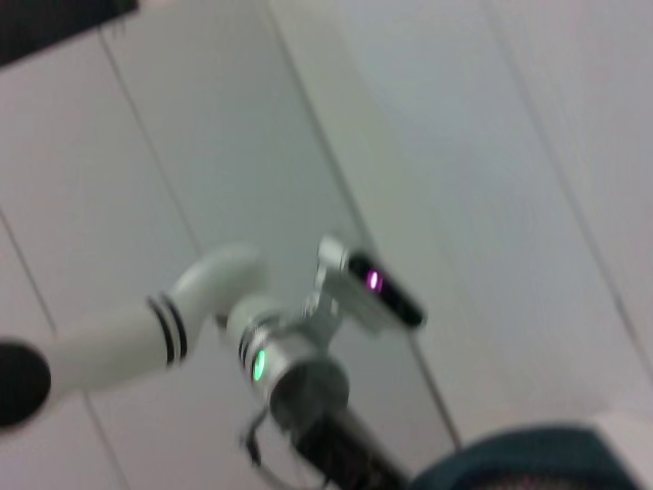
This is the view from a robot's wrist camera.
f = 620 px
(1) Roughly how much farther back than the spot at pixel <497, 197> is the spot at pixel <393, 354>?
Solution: 0.64 metres
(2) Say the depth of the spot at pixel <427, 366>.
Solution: 1.32 metres
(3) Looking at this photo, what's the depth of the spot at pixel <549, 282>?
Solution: 0.73 metres
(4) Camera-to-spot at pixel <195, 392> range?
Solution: 1.36 metres
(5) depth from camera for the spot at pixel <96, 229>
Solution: 1.38 metres
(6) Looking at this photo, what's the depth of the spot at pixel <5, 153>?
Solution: 1.38 metres
